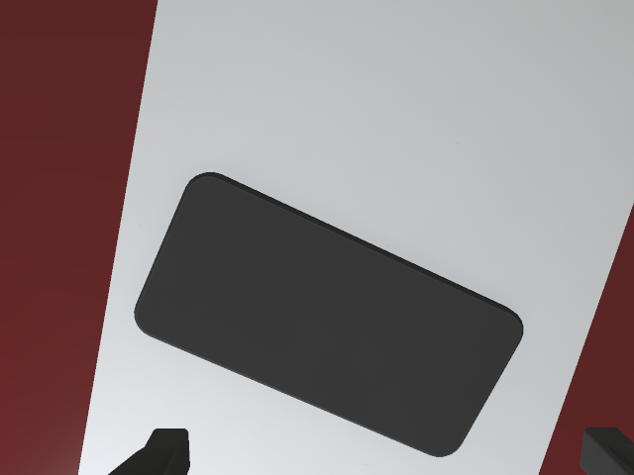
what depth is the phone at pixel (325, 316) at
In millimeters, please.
206

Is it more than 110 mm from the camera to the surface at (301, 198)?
Yes.

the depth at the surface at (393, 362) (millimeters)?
210

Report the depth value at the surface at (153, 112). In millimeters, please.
198

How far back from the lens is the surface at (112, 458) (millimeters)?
225

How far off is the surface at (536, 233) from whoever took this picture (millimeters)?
210

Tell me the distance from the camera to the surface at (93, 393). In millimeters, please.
219

